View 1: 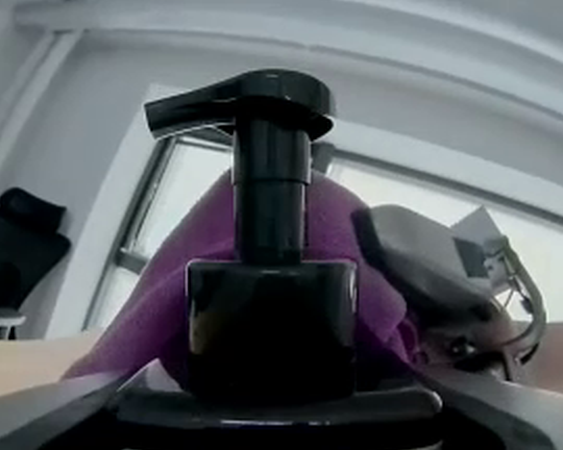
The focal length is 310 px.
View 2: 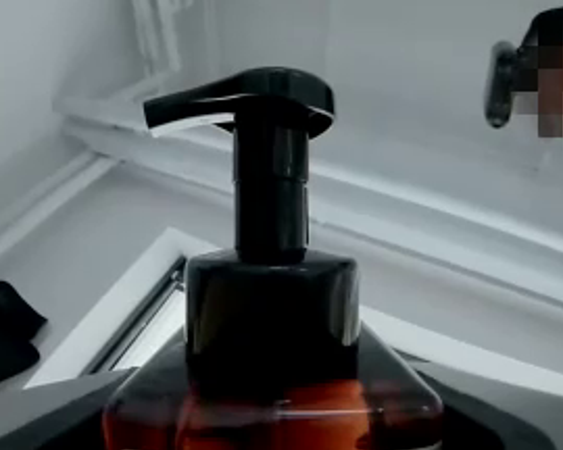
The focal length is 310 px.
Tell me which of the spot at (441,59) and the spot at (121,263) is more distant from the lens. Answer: Farther: the spot at (441,59)
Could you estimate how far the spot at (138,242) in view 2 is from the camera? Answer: Roughly 61.8 in from the viewpoint.
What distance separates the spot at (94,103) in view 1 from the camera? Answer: Its depth is about 58.5 in.
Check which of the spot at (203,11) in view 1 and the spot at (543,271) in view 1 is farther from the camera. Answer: That's the spot at (543,271) in view 1.
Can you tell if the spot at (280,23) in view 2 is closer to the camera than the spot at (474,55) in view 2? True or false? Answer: false
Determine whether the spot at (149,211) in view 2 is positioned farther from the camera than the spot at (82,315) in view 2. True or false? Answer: true
